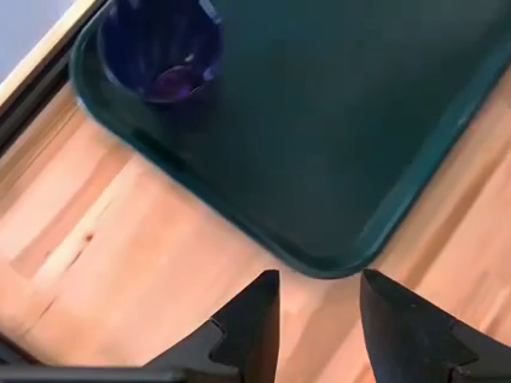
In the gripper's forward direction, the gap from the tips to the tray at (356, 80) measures 34.5 cm.
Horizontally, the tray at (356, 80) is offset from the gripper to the right.
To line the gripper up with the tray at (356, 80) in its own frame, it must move 5.4 cm up.
